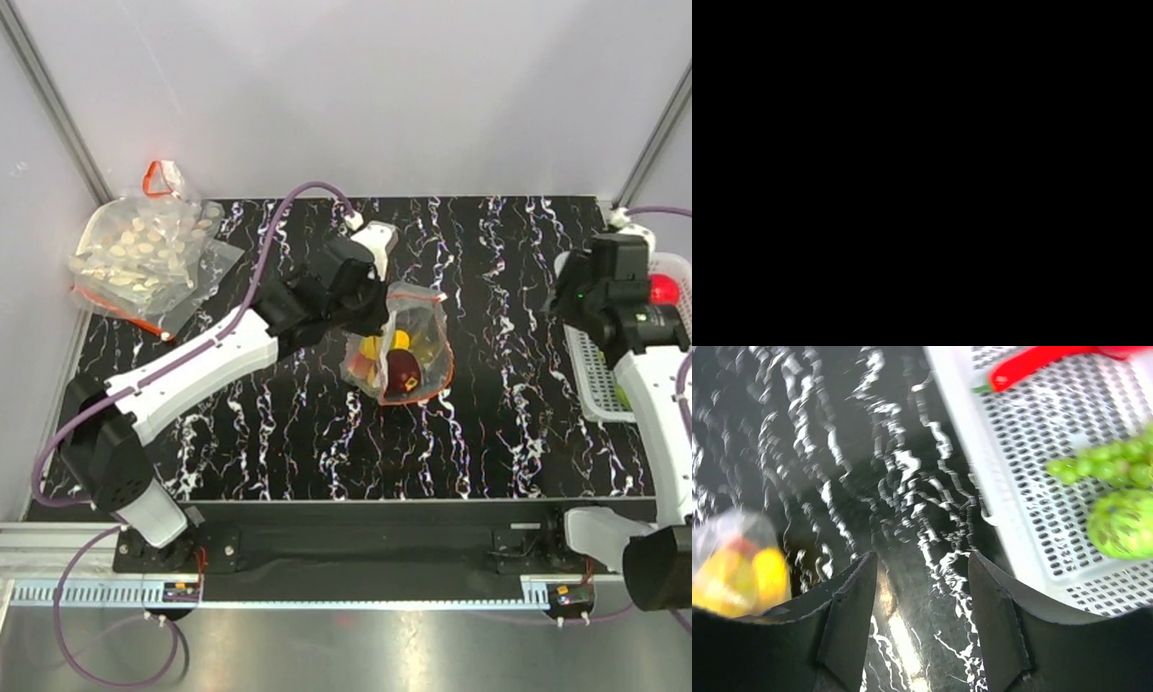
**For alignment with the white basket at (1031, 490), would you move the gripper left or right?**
right

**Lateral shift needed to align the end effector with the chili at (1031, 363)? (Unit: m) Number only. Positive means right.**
+0.123

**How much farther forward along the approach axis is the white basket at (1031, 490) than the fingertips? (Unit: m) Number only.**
0.169

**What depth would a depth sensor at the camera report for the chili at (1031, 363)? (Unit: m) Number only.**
0.318

